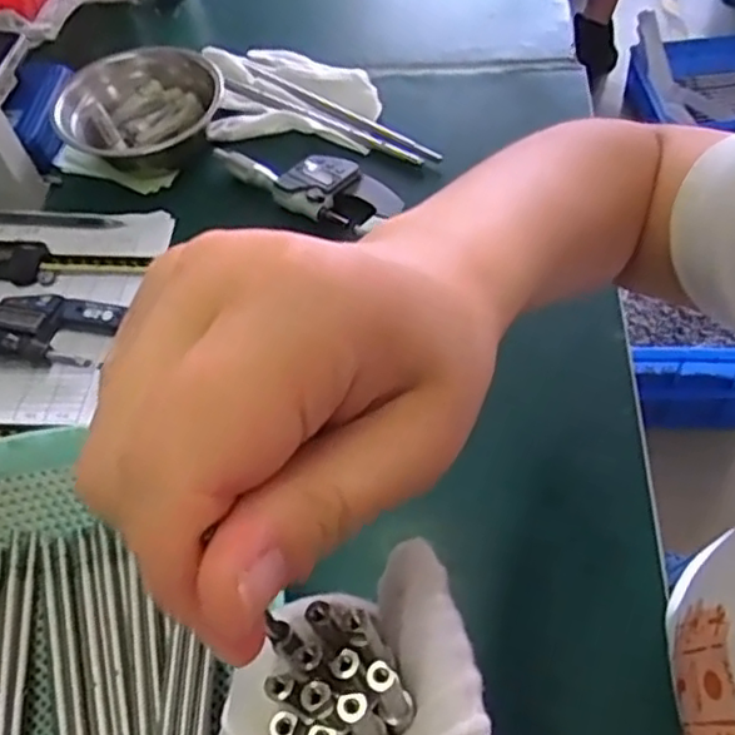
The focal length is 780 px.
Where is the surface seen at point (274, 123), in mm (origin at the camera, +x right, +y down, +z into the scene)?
(-72, -195, 633)

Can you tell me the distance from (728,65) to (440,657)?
5.356 feet

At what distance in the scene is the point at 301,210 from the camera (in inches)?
22.79

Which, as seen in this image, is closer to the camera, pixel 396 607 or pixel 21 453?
pixel 396 607

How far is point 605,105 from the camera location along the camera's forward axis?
1673 mm

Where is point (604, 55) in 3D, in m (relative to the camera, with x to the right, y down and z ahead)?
(0.497, -0.653, 1.607)

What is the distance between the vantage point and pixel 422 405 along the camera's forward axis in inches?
6.01

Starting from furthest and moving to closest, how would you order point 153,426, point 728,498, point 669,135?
point 728,498
point 669,135
point 153,426

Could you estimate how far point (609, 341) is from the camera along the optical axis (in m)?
0.495

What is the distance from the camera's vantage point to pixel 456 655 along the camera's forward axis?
19.5 centimetres

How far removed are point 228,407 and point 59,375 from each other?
1.423 feet

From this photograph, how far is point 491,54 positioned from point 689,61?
103.0 centimetres

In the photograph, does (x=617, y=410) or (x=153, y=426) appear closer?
(x=153, y=426)

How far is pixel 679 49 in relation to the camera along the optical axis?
1.485 m

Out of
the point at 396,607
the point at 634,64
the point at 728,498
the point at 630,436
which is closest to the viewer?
the point at 396,607

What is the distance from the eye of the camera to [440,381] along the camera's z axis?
155 millimetres

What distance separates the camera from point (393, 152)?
1.983 feet

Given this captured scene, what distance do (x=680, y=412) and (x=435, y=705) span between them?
1.045 m

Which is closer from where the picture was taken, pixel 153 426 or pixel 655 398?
pixel 153 426

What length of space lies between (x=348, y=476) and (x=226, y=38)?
0.760 meters

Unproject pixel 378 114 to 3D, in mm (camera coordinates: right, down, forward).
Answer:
(10, -206, 639)

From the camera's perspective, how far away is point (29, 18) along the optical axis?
0.736 m

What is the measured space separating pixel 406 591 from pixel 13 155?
0.505 meters
